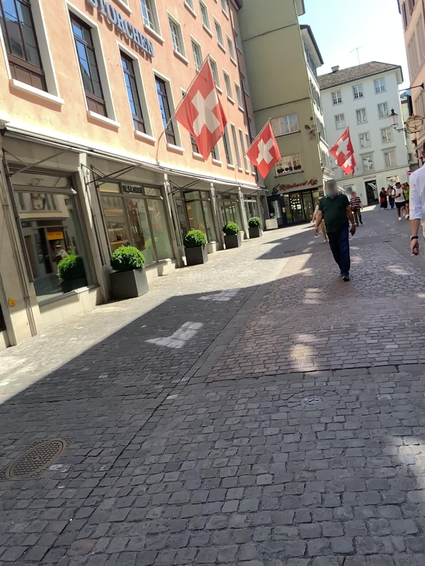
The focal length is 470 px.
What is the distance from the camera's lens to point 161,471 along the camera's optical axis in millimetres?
2699

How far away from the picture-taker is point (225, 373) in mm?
4172

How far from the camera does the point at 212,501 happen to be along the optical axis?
2303 mm

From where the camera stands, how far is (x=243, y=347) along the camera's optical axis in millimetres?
4879

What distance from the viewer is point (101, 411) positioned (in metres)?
3.78

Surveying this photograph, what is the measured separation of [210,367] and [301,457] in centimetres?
198

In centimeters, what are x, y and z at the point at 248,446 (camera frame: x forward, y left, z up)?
(278, -20, -97)

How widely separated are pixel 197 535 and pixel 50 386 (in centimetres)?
293

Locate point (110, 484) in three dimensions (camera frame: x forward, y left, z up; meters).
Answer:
(2.67, 0.58, -1.14)

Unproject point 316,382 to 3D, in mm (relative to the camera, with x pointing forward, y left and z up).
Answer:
(3566, -777, -763)

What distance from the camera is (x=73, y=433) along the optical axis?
345 centimetres

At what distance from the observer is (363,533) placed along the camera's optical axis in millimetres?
1890

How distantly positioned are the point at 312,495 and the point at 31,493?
1629mm

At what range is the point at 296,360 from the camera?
164 inches

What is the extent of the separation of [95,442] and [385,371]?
84.6 inches

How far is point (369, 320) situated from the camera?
16.0 ft
